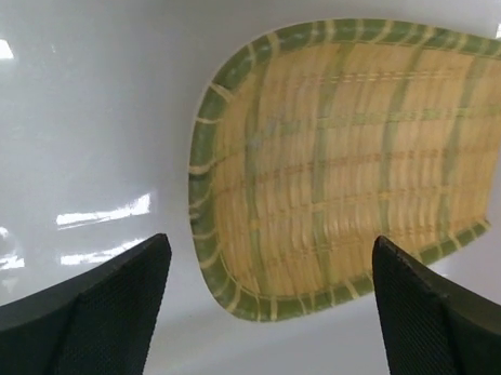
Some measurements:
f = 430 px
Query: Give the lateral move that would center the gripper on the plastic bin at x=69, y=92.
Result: Left: 9.1 cm
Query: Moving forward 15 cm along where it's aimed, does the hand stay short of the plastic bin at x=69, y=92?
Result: No
